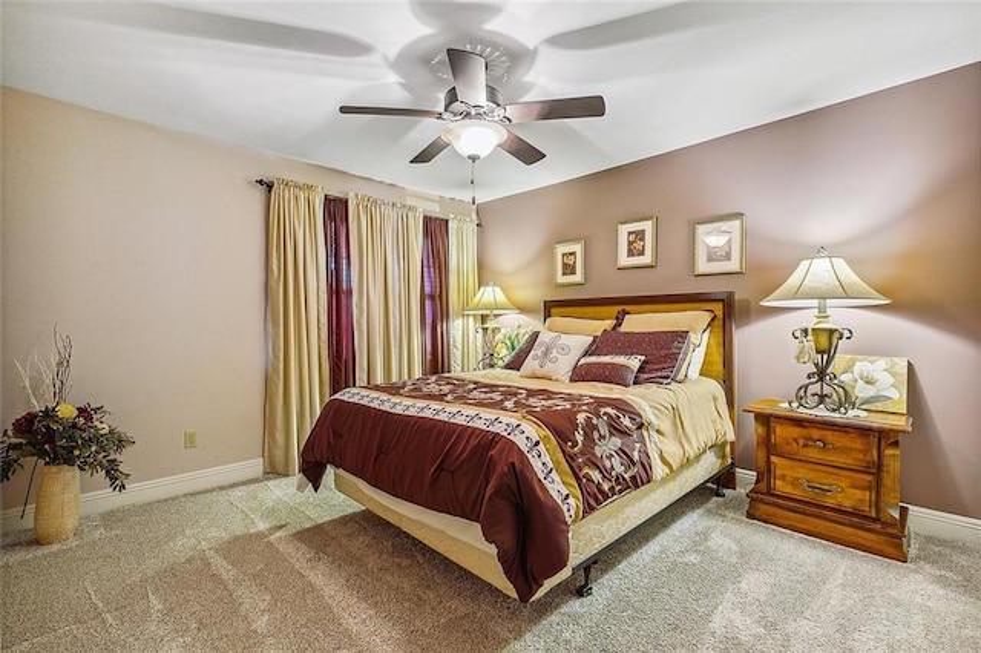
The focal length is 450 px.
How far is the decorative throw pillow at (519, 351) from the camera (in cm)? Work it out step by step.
Edges: (538, 331), (506, 369)
Physical size ≈ 40.4 cm
Size in pixels = sqrt((538 - 506)^2 + (369 - 331)^2) = 50 px
Depth = focal length * physical size / size in pixels = 450 * 40.4 / 50 = 363.6 cm
